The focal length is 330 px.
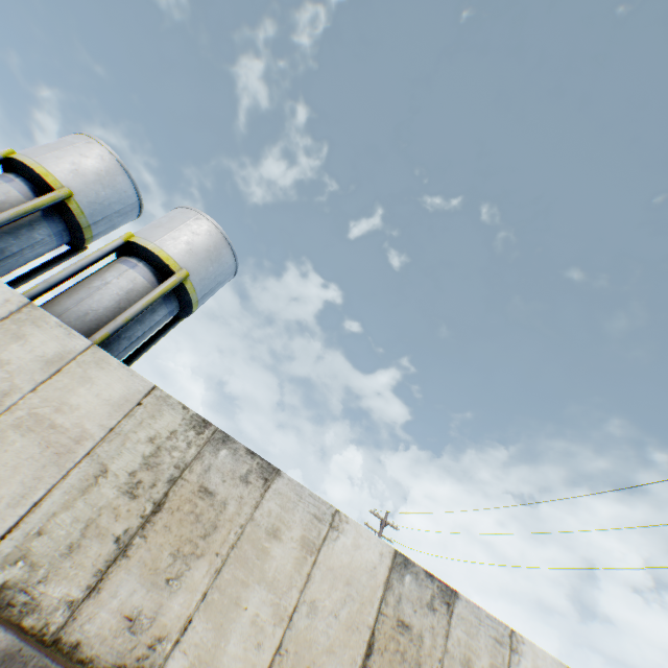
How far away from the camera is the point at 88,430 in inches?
193

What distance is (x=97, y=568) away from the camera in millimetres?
4219

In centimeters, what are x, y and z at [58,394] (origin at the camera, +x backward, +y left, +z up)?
(-498, 410, -89)

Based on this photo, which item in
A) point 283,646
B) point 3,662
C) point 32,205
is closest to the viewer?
point 3,662

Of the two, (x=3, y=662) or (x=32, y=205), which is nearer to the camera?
(x=3, y=662)

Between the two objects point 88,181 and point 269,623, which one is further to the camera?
point 88,181

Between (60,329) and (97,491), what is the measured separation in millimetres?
2664

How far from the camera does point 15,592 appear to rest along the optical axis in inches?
152

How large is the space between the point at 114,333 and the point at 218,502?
30.3 feet

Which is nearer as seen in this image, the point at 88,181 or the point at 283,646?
the point at 283,646

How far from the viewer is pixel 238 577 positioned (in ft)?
15.4

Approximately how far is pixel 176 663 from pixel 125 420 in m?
3.16

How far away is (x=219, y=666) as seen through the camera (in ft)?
13.8

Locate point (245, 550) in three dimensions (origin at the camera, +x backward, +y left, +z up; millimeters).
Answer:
(-4891, 1291, -3171)

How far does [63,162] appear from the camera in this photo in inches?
544

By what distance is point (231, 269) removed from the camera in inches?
643

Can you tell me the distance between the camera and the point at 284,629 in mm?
4609

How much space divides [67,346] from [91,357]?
40 centimetres

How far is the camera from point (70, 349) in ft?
17.5

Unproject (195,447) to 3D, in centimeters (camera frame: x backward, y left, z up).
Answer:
(-531, 220, -180)

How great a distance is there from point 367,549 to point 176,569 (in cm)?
289

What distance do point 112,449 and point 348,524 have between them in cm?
386

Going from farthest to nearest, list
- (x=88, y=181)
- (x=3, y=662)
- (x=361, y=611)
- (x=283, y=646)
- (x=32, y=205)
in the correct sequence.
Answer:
(x=88, y=181) > (x=32, y=205) > (x=361, y=611) > (x=283, y=646) > (x=3, y=662)
